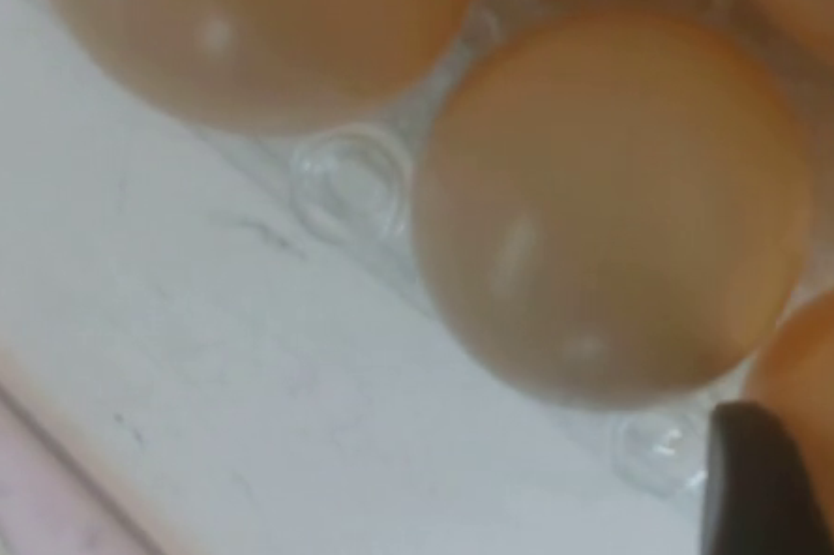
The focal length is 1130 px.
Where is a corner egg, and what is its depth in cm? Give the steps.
Pixel: (611, 190)
Edge pixels: (414, 198), (809, 220)
Size in pixels = sqrt((809 - 414)^2 + (220 - 198)^2) = 396 px
Physical size: about 4.6 cm
Depth = focal length * physical size / size in pixels = 1130 * 4.6 / 396 = 13.1 cm
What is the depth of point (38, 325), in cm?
18.5
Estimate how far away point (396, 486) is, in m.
0.190
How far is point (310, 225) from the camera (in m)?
0.175
